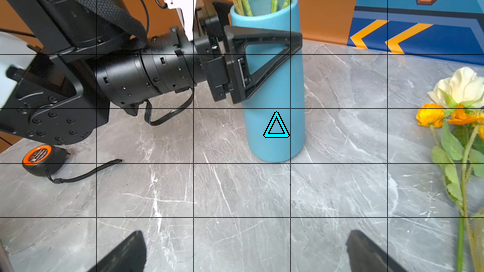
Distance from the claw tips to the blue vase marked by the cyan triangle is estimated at 0.20 m.
